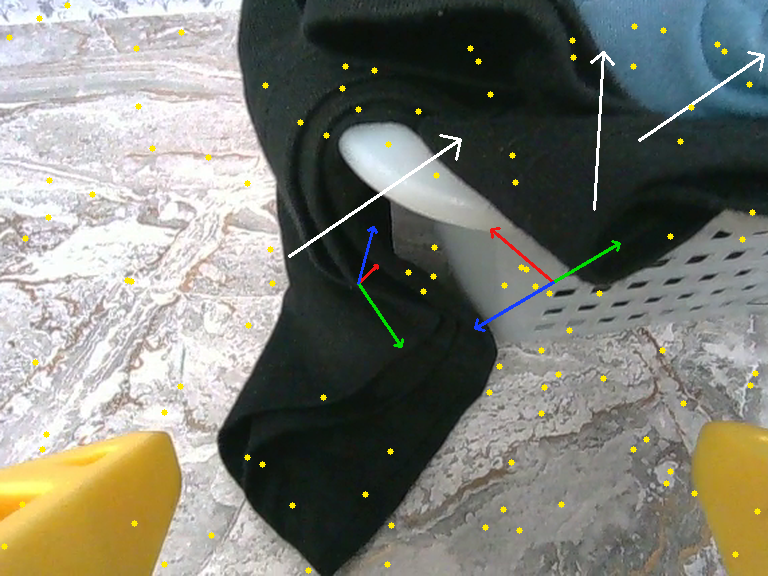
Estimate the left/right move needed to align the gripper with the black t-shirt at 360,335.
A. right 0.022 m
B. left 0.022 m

B

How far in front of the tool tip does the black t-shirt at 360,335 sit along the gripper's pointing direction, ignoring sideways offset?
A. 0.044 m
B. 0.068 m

B

